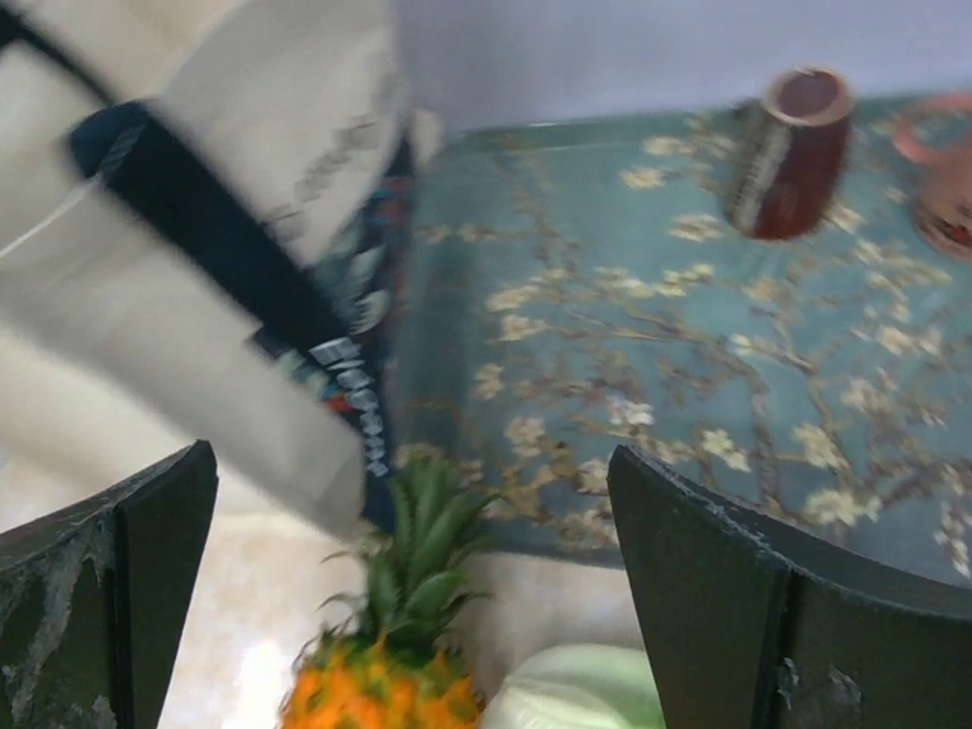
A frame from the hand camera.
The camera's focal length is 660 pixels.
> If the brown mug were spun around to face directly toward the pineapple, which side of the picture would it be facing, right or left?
left
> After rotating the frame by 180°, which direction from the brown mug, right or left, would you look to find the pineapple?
right
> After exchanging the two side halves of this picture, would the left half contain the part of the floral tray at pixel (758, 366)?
yes
